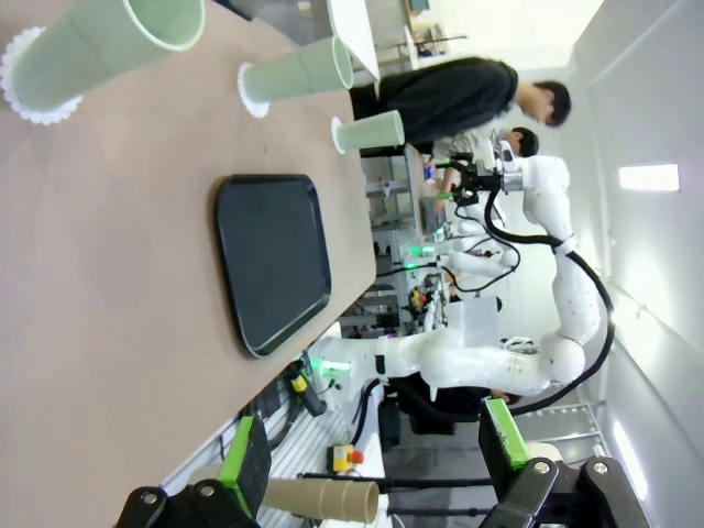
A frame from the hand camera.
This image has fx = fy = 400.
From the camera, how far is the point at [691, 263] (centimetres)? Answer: About 208 cm.
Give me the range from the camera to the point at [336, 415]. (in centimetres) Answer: 120 cm or so.
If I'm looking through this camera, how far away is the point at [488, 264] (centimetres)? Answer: 237 cm or so.
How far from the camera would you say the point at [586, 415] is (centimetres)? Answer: 366 cm, roughly.
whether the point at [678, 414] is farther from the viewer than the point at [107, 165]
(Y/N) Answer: Y.
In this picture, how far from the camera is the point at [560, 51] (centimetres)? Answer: Around 318 cm.
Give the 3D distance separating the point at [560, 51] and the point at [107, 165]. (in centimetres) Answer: That's roughly 423 cm.
